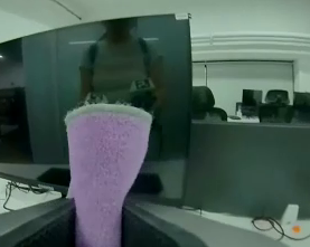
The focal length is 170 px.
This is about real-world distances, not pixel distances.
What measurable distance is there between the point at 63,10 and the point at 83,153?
14.042 ft

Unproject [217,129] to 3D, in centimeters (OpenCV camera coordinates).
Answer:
(15.1, 1.4, 42.0)

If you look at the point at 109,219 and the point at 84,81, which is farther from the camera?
the point at 84,81

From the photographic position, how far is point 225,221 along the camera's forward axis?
0.425 meters

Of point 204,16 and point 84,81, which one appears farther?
point 204,16

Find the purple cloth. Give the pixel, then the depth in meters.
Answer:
[103, 176], 0.092 meters

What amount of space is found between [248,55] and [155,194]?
3.429 meters

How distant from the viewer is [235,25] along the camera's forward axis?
2.793 meters

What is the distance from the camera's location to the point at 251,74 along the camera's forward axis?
3.128 meters

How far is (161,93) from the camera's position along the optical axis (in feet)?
0.997

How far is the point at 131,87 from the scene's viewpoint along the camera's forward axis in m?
0.300

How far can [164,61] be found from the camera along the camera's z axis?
294 millimetres

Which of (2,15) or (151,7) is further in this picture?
(151,7)

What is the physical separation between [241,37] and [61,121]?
3.368m

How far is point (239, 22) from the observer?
9.075 ft

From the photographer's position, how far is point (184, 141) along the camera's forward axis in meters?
0.320

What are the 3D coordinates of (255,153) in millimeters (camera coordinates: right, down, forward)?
(247, 72, 409)

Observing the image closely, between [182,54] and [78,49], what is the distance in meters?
0.191
